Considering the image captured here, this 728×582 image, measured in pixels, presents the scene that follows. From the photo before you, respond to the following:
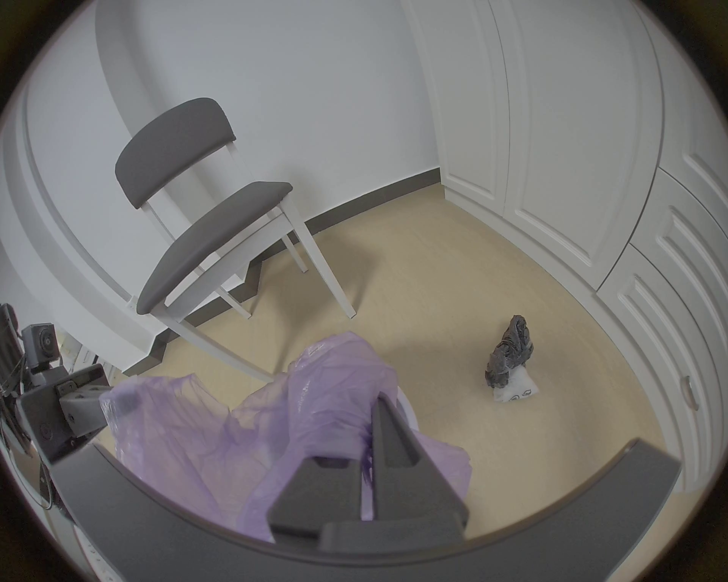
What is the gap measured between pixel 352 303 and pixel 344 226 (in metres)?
0.529

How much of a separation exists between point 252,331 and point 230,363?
32.6 centimetres

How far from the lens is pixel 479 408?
365 millimetres

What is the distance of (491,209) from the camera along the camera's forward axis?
2.087 feet

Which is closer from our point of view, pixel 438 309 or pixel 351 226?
pixel 438 309

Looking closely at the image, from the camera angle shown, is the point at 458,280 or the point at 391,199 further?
the point at 391,199

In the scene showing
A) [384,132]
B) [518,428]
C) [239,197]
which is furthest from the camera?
[384,132]

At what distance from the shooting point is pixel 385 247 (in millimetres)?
812

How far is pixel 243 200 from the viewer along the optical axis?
36.3 centimetres

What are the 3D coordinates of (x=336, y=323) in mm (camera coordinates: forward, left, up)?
(640, 89, -103)

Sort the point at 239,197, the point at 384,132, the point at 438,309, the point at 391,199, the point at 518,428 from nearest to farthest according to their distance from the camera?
the point at 518,428 < the point at 239,197 < the point at 438,309 < the point at 384,132 < the point at 391,199

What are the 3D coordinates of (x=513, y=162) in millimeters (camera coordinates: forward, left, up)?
(428, -445, 384)

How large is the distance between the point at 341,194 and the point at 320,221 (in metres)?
0.184

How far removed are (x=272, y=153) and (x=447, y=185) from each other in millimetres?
828

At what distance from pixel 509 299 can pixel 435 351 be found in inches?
10.91

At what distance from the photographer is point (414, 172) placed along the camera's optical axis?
98.9 centimetres

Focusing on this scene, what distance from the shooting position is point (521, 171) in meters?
0.421

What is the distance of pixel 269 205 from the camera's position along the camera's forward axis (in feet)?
1.021

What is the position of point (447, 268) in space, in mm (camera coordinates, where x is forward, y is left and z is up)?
(644, -289, 80)

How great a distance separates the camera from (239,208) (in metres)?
0.324

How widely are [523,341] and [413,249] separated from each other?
536mm

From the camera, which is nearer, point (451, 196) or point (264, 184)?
point (264, 184)

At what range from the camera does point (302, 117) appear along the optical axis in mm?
661
